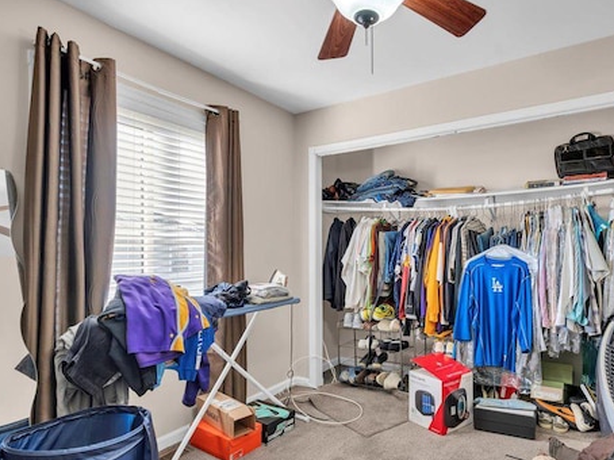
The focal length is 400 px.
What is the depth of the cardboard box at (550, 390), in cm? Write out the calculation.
Opposite edges: (530, 389), (565, 393)
Real size ≈ 26.9 cm
Size in the image = √((565 − 530)² + (393 − 389)²) = 35 px
Distance from the camera = focal length × real size ÷ size in the image = 400 × 26.9 ÷ 35 = 307.4 cm
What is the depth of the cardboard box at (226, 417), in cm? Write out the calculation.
Opposite edges: (197, 397), (254, 426)
Real size ≈ 40.6 cm
Size in the image = √((254 − 197)² + (426 − 397)²) = 64 px
Distance from the camera = focal length × real size ÷ size in the image = 400 × 40.6 ÷ 64 = 253.8 cm
